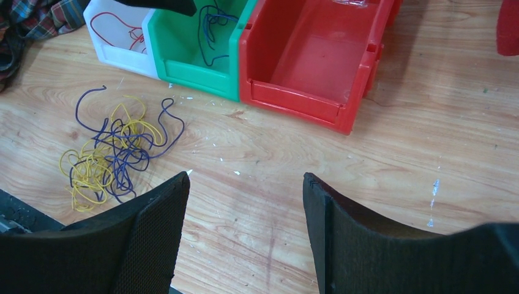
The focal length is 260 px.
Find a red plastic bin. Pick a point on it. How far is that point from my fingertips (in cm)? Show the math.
Where the fingertips would meet: at (246, 180), depth ≈ 14.9 cm
Red plastic bin: at (310, 40), depth ≈ 31.3 cm
Forward = object depth - fingertip depth = 31.3 - 14.9 = 16.4 cm
Right of the fingertips ≈ 7.0 cm
Down from the fingertips ≈ -14.5 cm
Straight-line distance = √(forward² + right² + down²) = √(16.4² + 7.0² + (-14.5)²) = 23.0 cm
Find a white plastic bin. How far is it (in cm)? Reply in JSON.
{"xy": [134, 60], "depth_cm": 34.1}
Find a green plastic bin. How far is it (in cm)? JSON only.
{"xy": [182, 70], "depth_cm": 30.6}
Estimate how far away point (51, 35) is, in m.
0.480
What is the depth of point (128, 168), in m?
0.342
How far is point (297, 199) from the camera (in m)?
0.265
